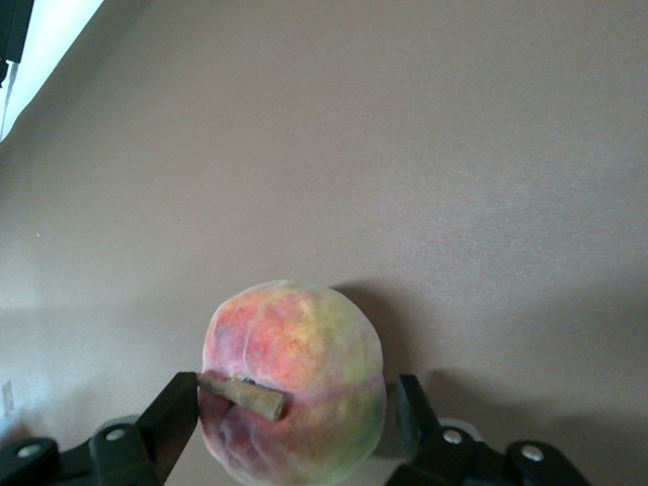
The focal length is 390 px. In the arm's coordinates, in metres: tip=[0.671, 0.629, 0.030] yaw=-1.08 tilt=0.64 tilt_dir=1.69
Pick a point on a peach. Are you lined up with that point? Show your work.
Peach: at (296, 338)
Going straight down, the gripper lands at: (300, 387)
Gap right in the image ≈ 0.023 m
Gap up in the image ≈ 0.025 m
Image right, in the arm's axes = (cos(yaw), sin(yaw)) = (cos(-1.08), sin(-1.08)) = (0.471, -0.882)
Image up, in the arm's axes = (-sin(yaw), cos(yaw)) = (0.882, 0.471)
Move = gap right * image right + gap up * image up = 0.023 * (0.471, -0.882) + 0.025 * (0.882, 0.471) = (0.033, -0.009) m
Goal = tip + move = (0.671, 0.629) + (0.033, -0.009) = (0.704, 0.620) m
Distance to move = sqrt(0.033^2 + (-0.009)^2) = 0.034 m
Lined up (within 0.02 m)? 0.034 >= 0.02, so no
